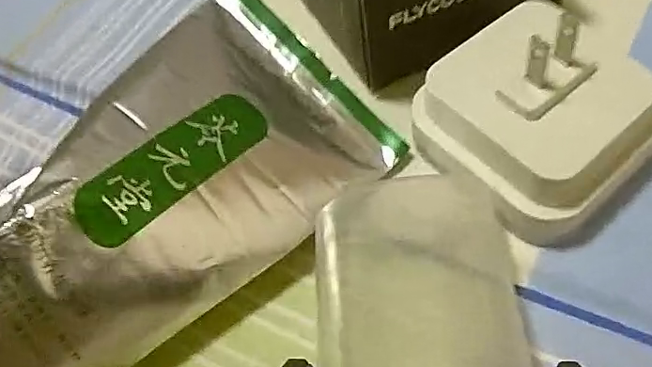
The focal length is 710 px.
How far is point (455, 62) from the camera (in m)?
0.203
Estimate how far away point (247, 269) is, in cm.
18.7
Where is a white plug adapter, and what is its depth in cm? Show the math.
Position in the image: (551, 128)
Edges: (458, 46), (620, 185)
Apparent span = √((620 − 458)² + (185 − 46)²) = 213 px
Physical span ≈ 6.2 cm
Depth = focal length × physical span / apparent span = 710 × 6.2 / 213 = 20.7 cm
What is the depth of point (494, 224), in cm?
18.7
